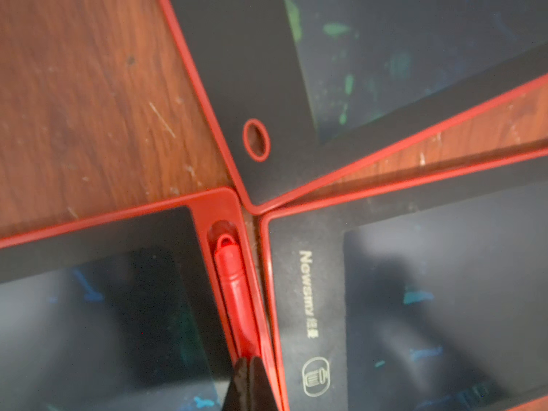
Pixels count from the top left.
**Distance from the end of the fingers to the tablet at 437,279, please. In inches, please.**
about 3.3 inches

